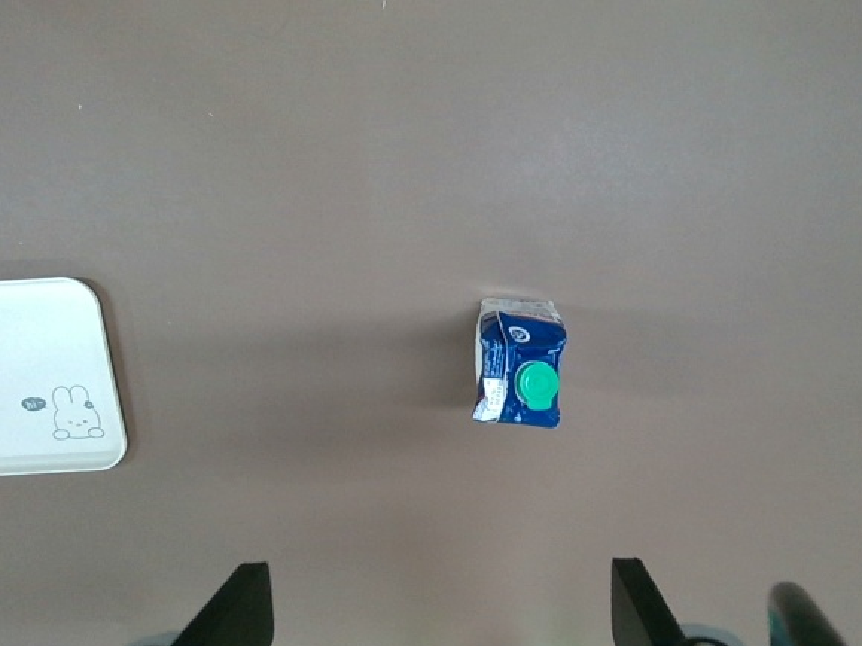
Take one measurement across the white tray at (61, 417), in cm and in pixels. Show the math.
True size ~ 22.1 cm
Edge pixels: (63, 279), (63, 471)
Apparent size = 471 - 279 = 192 px
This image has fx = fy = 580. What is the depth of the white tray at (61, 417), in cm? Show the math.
Depth = focal length * true size / apparent size = 580 * 22.1 / 192 = 66.8 cm
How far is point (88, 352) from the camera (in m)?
0.63
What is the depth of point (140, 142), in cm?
58.6
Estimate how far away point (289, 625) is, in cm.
70.6
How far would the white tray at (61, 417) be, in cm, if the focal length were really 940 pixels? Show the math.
Depth = focal length * true size / apparent size = 940 * 22.1 / 192 = 108.2 cm
